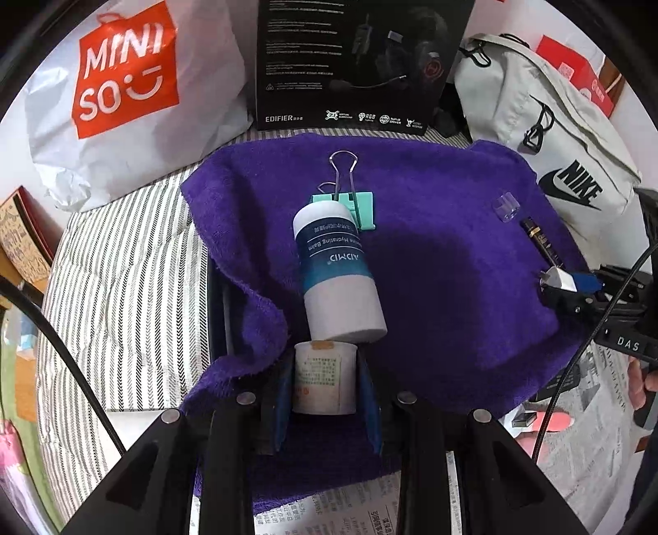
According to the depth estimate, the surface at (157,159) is 15.6 cm from the camera.
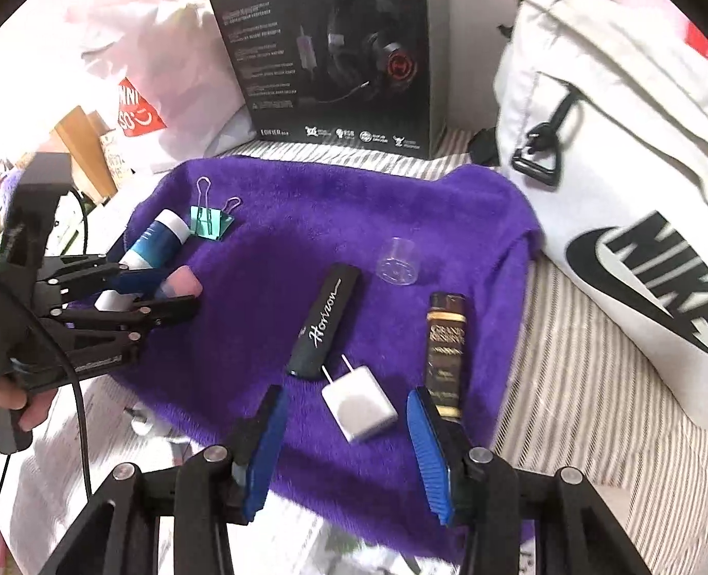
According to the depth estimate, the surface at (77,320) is 13.1 cm from the camera.
